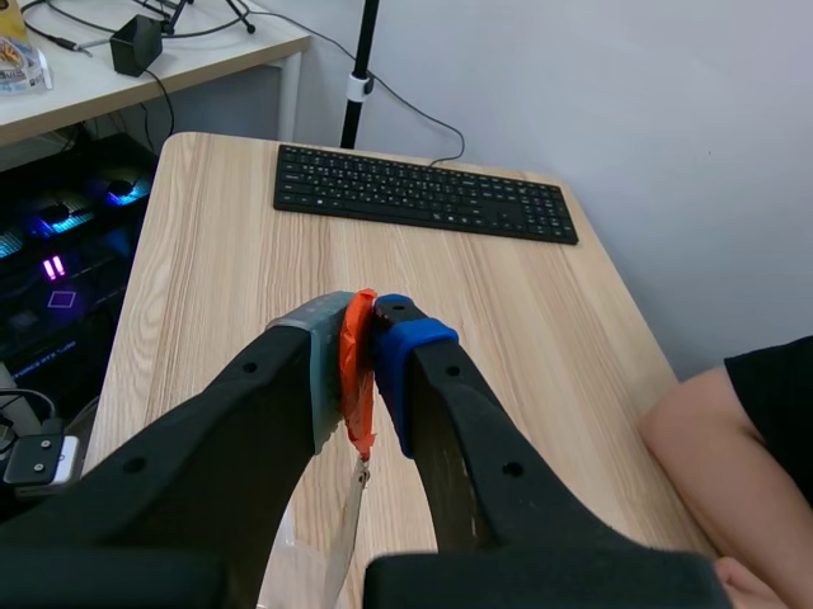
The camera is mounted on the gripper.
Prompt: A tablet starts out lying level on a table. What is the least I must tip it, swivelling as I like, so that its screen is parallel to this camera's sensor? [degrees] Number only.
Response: 41

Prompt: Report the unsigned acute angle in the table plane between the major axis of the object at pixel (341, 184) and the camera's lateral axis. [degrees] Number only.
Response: 5

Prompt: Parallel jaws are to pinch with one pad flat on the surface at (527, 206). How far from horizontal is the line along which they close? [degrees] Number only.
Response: 86

